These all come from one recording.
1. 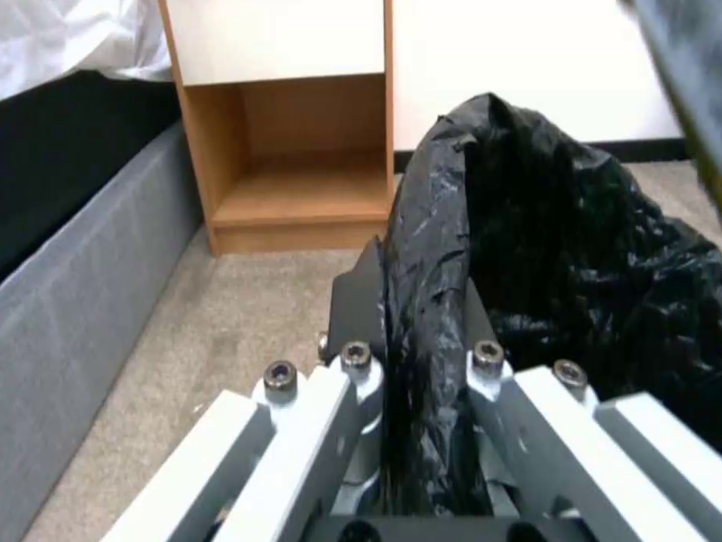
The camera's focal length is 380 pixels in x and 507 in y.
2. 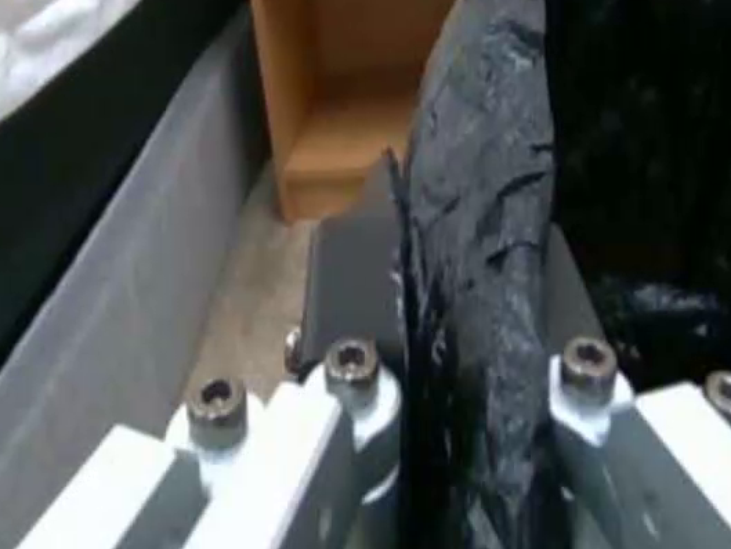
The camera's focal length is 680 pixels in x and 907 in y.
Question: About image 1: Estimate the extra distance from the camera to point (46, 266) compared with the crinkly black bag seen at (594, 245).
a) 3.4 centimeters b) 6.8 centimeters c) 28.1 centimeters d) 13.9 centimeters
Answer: c

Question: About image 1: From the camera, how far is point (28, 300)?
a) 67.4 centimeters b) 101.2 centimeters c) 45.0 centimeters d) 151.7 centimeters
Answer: c

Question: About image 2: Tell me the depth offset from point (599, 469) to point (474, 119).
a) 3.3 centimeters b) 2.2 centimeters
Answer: a

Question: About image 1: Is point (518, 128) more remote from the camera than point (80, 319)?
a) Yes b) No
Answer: b

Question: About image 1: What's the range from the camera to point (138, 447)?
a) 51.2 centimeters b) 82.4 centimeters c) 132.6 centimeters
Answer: a

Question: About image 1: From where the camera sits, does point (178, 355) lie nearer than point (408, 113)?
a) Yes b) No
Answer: a

